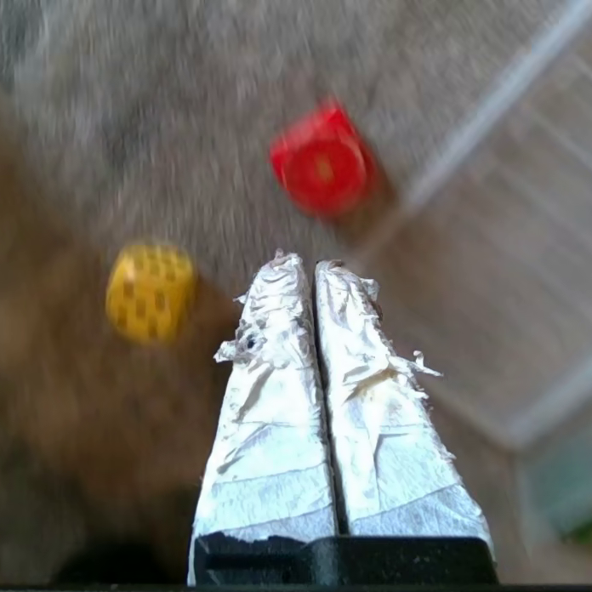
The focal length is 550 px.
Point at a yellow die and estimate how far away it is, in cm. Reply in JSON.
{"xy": [150, 290], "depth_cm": 35.8}
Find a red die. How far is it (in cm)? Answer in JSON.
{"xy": [321, 161], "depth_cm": 30.5}
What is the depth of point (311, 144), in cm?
30.3
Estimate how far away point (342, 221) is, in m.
0.37
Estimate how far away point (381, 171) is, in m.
0.35
